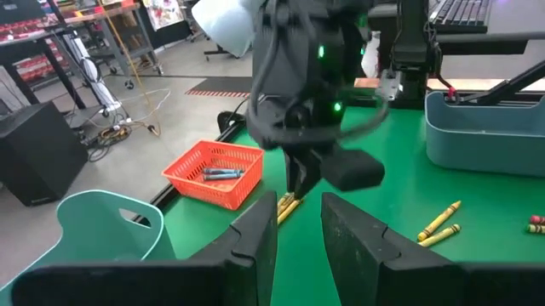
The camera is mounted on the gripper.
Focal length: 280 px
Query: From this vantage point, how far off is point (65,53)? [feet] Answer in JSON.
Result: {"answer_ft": 9.9}
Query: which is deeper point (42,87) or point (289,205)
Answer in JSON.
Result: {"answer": "point (42,87)"}
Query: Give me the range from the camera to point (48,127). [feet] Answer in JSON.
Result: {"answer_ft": 6.9}
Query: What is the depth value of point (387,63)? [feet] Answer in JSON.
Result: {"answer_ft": 3.0}
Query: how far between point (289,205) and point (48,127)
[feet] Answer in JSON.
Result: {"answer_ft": 8.0}
